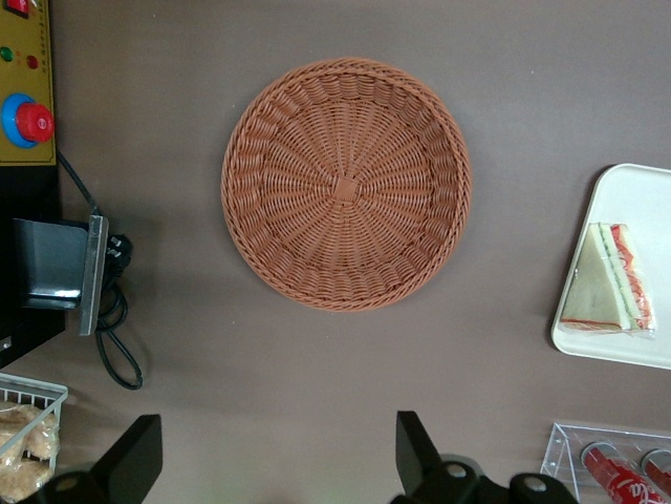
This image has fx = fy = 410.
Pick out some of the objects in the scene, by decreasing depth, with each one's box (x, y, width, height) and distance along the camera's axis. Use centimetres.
clear plastic bin: [540, 423, 131, 81], 62.2 cm
white plastic basket: [0, 373, 68, 97], 58.8 cm
red soda can: [581, 442, 87, 62], 57.8 cm
packaged bread: [0, 402, 60, 58], 57.5 cm
white tray: [551, 164, 120, 205], 52.5 cm
brown wicker basket: [221, 59, 250, 252], 51.3 cm
wrapped sandwich: [561, 223, 93, 114], 48.4 cm

